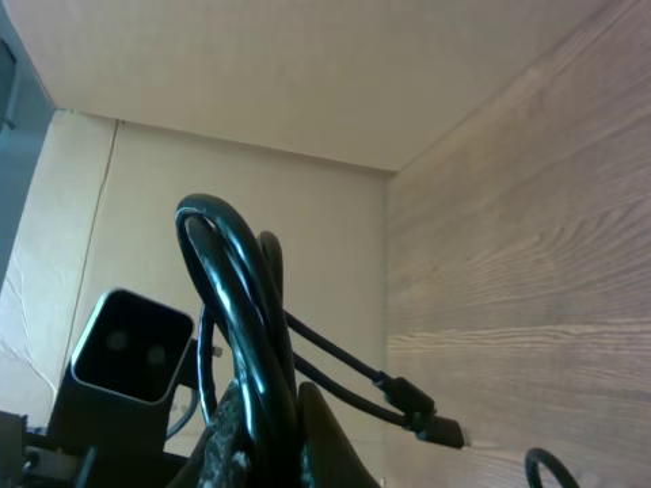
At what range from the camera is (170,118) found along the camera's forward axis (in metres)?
0.88

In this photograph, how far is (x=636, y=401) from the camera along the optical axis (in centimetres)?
46.8

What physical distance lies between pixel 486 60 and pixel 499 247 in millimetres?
279

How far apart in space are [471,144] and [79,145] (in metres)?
0.79

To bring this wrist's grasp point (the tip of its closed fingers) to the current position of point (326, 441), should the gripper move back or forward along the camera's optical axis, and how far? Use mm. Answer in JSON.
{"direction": "back", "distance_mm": 27}

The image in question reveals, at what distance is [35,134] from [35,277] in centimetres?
287.4

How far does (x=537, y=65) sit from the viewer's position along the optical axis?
65.7cm

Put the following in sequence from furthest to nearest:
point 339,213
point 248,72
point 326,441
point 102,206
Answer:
point 339,213 → point 102,206 → point 248,72 → point 326,441

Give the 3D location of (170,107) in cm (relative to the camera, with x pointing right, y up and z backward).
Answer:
(-30.4, 26.7, -83.6)

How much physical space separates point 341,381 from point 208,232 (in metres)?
0.93

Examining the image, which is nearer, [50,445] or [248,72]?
[50,445]

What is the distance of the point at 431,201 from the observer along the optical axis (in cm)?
90.2

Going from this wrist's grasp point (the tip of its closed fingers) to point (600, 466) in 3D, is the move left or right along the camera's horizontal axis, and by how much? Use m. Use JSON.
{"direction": "right", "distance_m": 0.303}

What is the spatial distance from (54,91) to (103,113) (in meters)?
0.10

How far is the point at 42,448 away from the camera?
0.17 meters

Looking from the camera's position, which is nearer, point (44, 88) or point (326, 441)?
point (326, 441)

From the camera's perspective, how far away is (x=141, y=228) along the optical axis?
911 millimetres

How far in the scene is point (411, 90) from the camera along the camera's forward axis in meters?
0.75

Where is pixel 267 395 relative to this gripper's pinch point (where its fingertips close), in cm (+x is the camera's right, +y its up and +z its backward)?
(-0.2, 0.9, 2.0)

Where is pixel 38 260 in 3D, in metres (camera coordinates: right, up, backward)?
(-0.572, -0.034, -0.830)

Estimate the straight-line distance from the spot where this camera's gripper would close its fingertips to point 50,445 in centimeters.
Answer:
13.5

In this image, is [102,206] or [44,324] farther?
[102,206]

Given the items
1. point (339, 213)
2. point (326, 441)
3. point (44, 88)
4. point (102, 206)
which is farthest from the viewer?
point (339, 213)

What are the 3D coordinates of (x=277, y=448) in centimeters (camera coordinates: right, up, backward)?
(-0.8, -3.3, -7.0)

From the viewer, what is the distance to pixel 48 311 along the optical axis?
817 mm

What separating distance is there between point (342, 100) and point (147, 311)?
2.203 feet

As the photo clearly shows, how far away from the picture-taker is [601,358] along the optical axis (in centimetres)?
51.0
